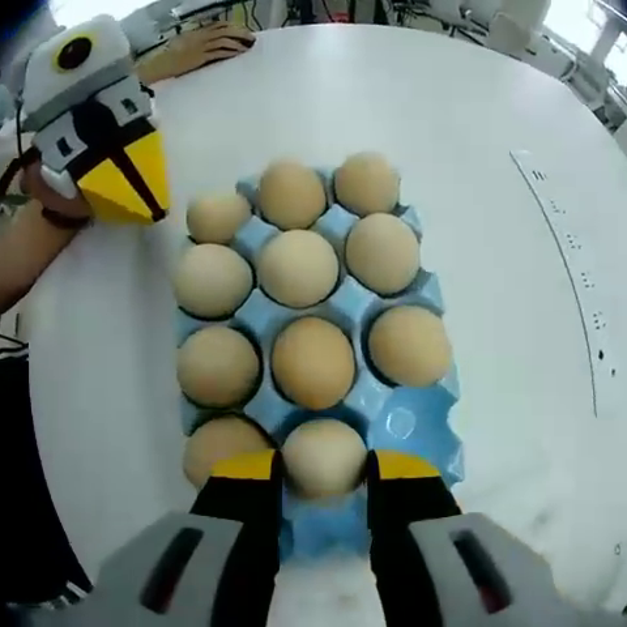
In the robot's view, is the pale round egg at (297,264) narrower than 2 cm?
no

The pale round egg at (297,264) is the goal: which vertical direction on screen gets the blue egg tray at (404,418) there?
up

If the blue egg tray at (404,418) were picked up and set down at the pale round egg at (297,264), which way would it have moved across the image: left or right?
left

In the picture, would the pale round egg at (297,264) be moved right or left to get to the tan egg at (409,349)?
right

